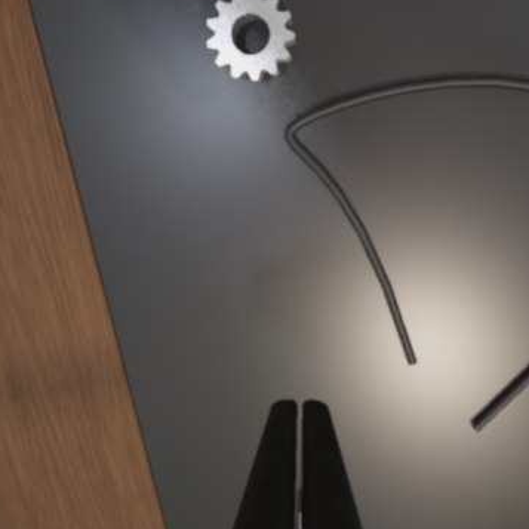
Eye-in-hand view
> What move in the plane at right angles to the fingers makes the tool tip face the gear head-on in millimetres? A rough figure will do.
Left by 20 mm and up by 91 mm
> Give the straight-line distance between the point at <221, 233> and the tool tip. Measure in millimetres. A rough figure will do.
115 mm
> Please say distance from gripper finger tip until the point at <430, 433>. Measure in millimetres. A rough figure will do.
143 mm
